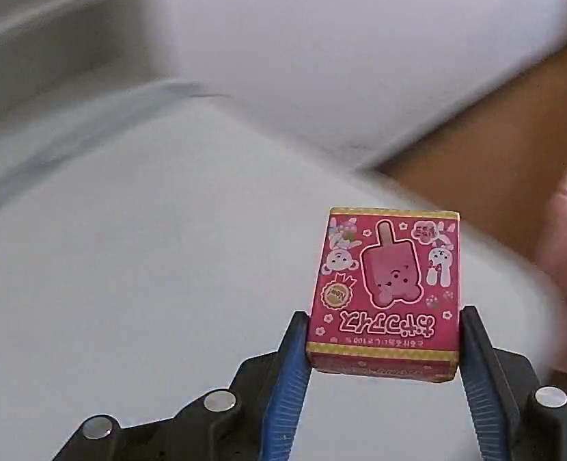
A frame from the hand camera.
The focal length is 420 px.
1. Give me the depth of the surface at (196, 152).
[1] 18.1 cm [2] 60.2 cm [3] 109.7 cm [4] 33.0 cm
[4]
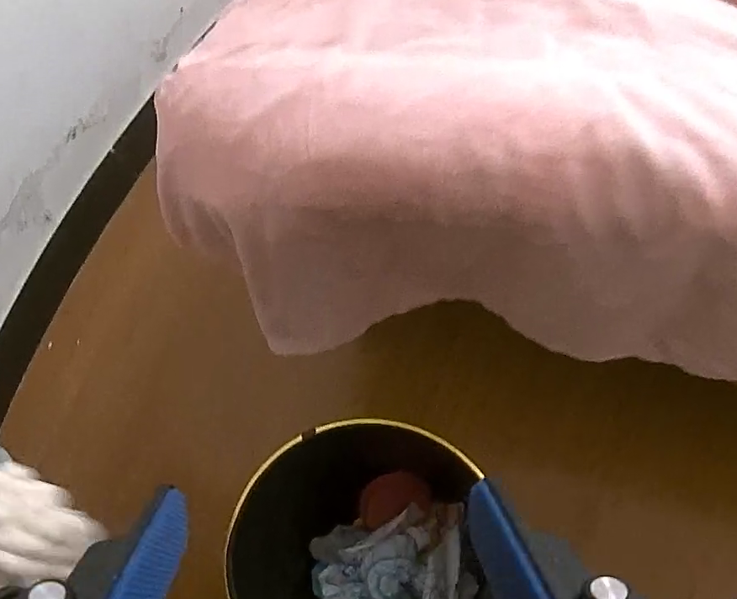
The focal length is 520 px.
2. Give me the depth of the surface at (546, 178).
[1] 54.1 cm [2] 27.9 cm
[2]
